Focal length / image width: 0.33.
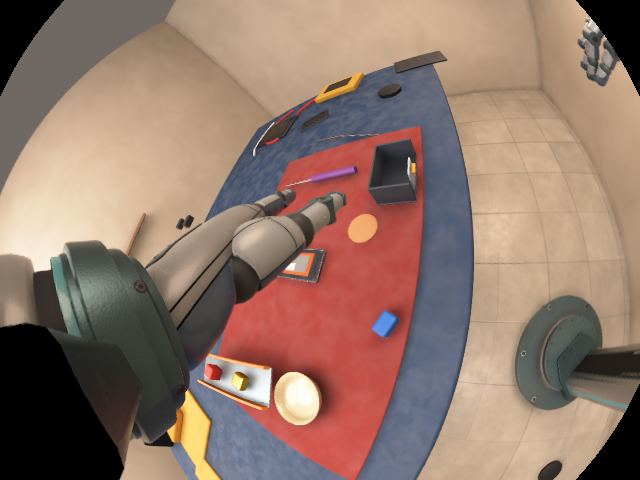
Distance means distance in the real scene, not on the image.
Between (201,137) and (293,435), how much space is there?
2255mm

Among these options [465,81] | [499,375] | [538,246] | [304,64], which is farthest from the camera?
[304,64]

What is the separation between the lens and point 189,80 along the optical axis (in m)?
1.446

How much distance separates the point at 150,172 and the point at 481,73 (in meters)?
3.050

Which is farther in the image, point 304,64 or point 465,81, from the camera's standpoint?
point 304,64

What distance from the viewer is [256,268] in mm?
82

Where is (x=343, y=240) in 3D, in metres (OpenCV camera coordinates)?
(0.052, 0.001, 0.469)

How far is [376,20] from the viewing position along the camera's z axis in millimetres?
1020

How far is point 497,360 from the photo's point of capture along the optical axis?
0.610 metres

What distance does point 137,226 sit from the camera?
1.181 meters

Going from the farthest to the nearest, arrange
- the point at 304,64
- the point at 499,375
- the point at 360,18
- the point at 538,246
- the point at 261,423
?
1. the point at 304,64
2. the point at 360,18
3. the point at 538,246
4. the point at 499,375
5. the point at 261,423

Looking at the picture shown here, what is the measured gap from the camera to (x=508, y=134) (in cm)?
97.4

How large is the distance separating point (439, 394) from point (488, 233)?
102.6 centimetres

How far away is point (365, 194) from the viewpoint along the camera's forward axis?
0.492 m

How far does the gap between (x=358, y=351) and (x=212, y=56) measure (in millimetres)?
2911

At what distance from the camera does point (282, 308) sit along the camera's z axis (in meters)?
0.482

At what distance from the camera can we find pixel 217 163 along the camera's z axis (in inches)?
72.56

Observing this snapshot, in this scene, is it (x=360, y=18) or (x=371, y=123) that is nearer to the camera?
(x=371, y=123)

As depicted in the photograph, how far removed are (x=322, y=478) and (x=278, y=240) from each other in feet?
1.613

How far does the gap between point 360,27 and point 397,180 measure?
1813mm

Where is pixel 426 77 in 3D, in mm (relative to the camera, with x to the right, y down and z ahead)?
(420, -641, 585)

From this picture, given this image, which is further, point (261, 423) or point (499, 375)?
point (499, 375)

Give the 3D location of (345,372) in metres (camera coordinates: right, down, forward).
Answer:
(0.046, 0.238, 0.327)
